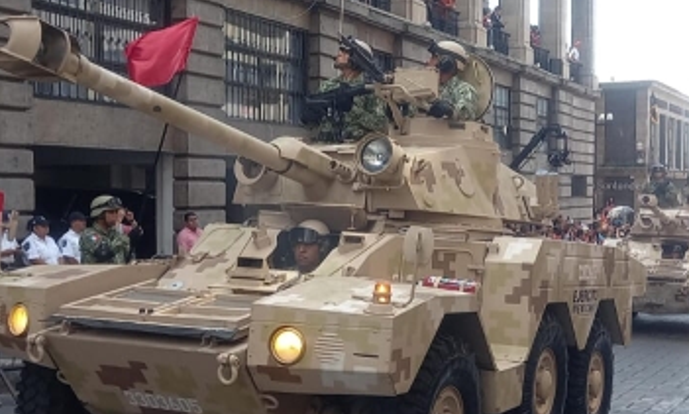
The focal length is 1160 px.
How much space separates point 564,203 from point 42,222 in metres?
27.3

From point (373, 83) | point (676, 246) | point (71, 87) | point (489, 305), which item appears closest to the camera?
point (489, 305)

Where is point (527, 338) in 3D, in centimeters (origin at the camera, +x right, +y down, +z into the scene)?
(114, 82, 728)

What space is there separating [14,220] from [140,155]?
5.90 meters

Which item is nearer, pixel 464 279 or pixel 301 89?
pixel 464 279

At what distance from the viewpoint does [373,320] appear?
5.36 meters

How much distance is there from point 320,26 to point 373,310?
16112 millimetres

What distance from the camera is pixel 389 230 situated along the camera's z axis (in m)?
7.48

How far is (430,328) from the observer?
576 cm

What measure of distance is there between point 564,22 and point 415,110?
28902 millimetres

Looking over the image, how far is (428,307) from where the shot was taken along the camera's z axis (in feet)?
18.9

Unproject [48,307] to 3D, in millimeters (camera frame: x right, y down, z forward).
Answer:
(-1628, 550, 6336)

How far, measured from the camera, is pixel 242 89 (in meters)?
19.2

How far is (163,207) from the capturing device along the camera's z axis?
1744 centimetres

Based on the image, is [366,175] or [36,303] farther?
[366,175]

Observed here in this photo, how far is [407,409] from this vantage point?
19.1ft

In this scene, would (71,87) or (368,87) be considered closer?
(368,87)

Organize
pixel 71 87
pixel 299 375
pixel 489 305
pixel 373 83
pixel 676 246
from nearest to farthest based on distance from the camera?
pixel 299 375 → pixel 489 305 → pixel 373 83 → pixel 71 87 → pixel 676 246

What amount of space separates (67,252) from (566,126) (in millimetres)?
26371

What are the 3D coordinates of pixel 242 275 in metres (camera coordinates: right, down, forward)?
(-0.60, 0.41, 6.82)

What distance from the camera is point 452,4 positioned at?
92.5 ft

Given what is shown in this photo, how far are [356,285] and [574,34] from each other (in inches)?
1396

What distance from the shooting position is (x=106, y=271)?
6.84 meters
